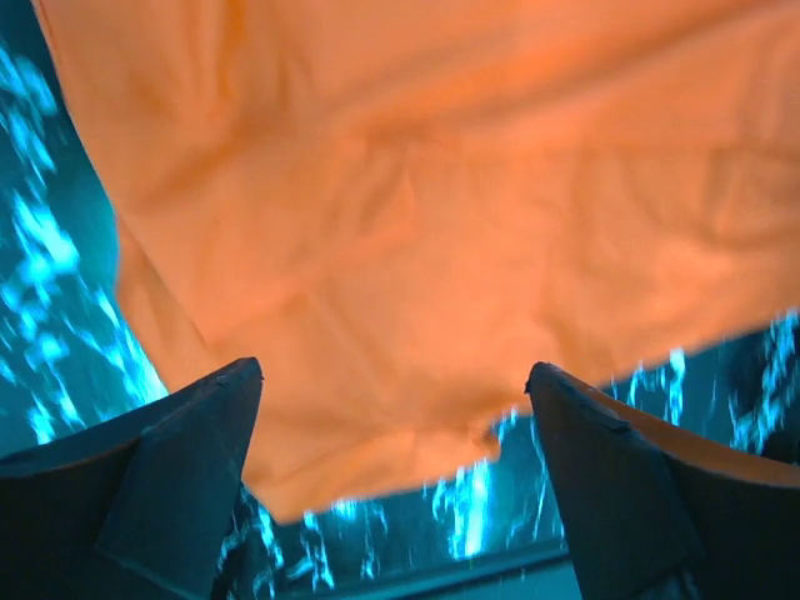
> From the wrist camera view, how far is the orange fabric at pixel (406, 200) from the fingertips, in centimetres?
17.1
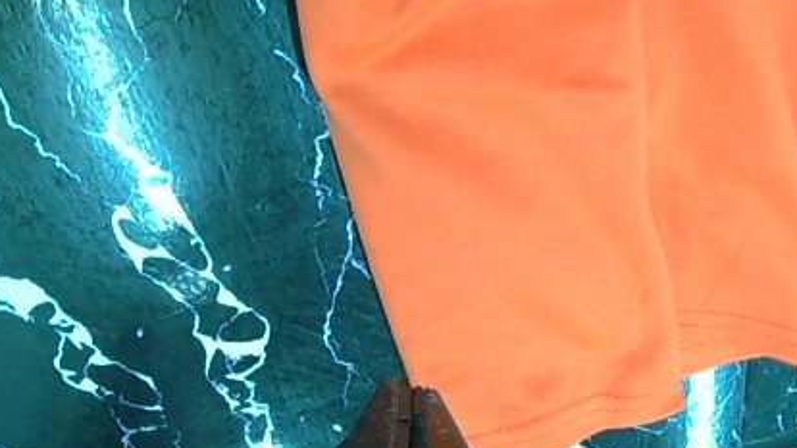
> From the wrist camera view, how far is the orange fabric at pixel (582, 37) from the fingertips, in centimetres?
13.3
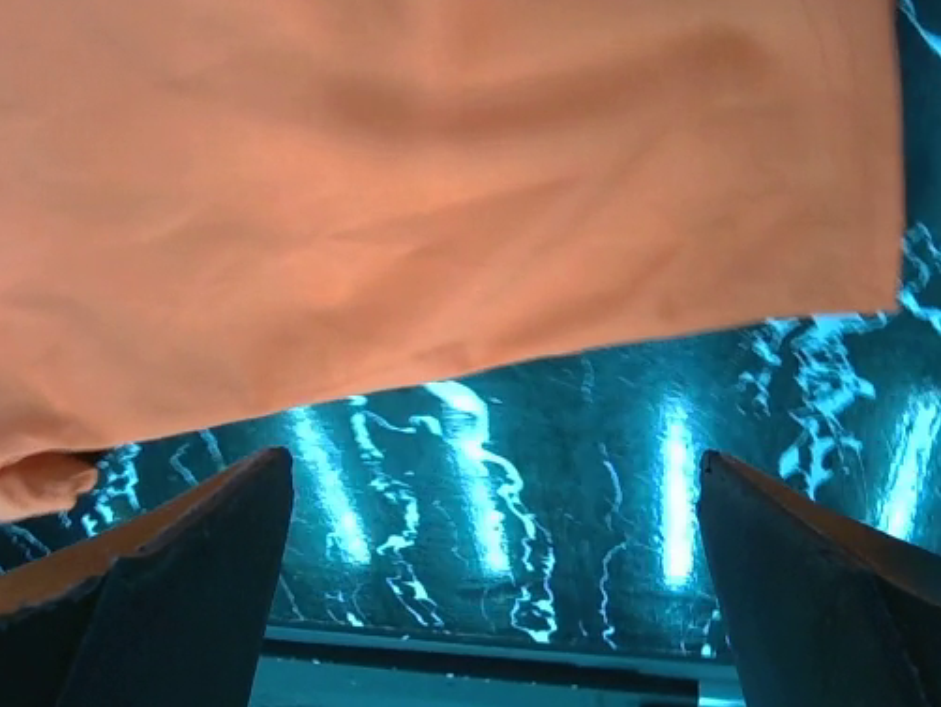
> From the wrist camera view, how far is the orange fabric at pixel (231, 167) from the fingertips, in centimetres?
15.0
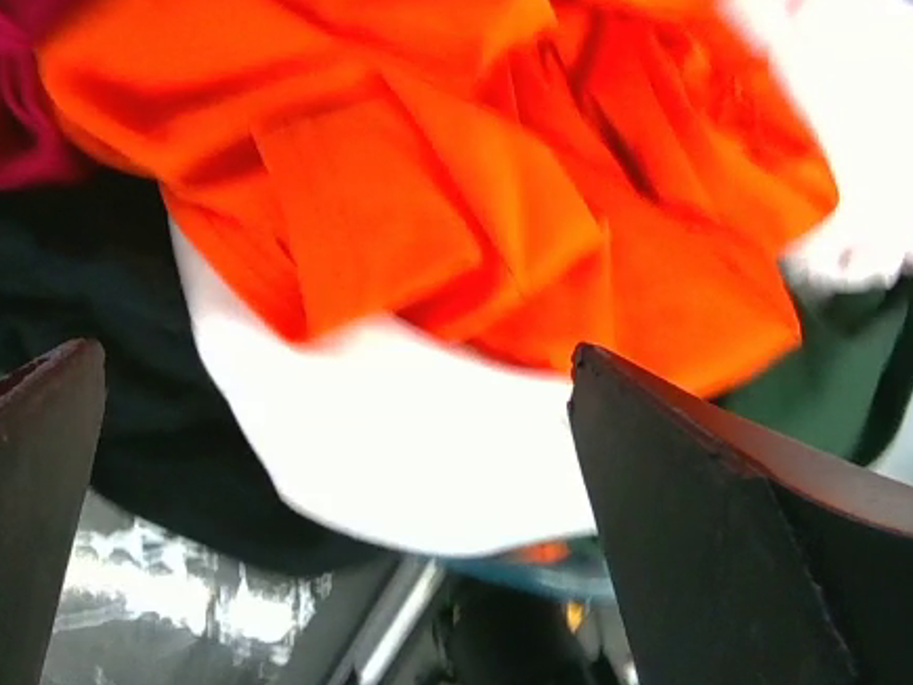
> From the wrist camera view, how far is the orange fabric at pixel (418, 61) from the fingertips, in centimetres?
9.1
